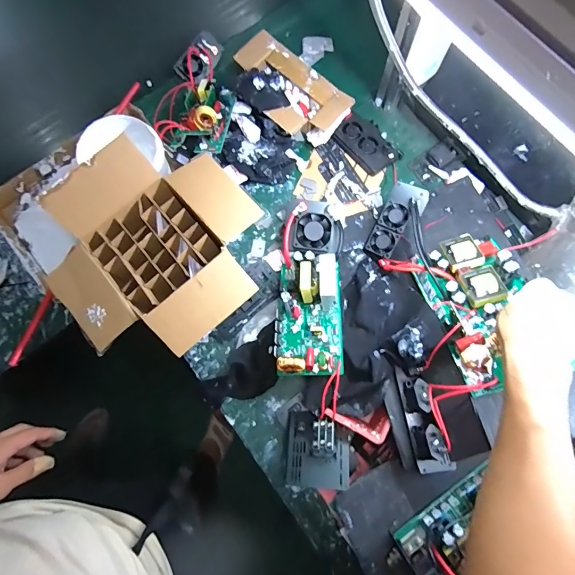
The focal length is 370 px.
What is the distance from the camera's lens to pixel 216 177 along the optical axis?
51.7 cm

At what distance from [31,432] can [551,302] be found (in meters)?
0.633

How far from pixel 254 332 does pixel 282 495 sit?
0.248m

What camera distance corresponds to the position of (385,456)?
54.4cm

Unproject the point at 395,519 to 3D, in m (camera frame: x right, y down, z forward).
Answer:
(0.148, 0.315, 0.512)

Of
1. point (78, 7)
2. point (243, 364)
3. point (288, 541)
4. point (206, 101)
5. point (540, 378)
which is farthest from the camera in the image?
point (78, 7)

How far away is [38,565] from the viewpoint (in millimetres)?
335

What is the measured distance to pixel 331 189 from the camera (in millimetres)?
652

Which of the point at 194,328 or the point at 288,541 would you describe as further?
the point at 288,541

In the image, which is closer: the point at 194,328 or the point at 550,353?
the point at 550,353

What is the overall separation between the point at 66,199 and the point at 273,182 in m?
0.328

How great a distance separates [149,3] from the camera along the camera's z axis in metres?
1.440

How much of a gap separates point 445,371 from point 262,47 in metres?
0.627

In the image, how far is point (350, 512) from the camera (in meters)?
0.520

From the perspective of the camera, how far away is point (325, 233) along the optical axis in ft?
1.984

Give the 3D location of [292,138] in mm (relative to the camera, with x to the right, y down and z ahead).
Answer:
(10, -274, 663)

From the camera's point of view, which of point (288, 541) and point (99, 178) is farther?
point (288, 541)

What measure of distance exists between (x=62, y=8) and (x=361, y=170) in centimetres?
133.7

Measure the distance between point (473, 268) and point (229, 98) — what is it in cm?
49.9

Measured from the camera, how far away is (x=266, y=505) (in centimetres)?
88.1

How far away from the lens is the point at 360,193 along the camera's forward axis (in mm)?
649

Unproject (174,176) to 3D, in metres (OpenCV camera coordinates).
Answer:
(-0.162, -0.161, 0.525)

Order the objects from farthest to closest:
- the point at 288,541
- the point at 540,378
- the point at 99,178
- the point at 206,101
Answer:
1. the point at 288,541
2. the point at 206,101
3. the point at 99,178
4. the point at 540,378
